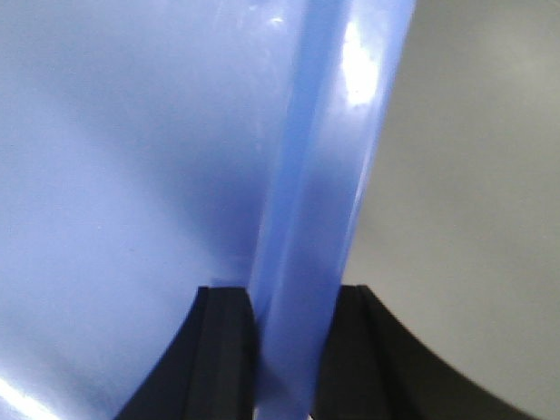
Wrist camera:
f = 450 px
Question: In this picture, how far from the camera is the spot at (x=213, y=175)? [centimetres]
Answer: Around 13.7 centimetres.

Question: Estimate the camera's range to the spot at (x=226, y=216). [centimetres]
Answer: Depth: 14.0 centimetres.

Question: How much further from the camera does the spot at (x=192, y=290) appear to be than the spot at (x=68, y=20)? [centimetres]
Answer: 2.3 centimetres behind.

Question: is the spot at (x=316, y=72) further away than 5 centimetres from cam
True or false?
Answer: True

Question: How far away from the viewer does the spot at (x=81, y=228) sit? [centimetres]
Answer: Looks like 14.5 centimetres.

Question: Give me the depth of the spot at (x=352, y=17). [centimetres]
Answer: Depth: 8.9 centimetres.

